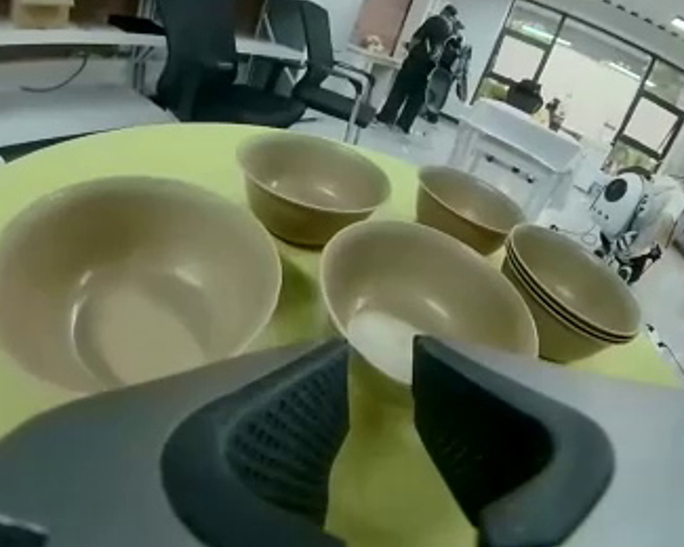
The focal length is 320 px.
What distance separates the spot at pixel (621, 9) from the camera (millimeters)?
2655 mm
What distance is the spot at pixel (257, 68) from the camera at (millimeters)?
2338 mm
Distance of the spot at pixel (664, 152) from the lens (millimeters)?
3435 mm
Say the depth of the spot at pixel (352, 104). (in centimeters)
177.7 cm
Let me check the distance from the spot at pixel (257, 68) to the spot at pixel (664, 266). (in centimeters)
484.4 cm
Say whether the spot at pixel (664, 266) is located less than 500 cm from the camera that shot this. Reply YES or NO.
YES
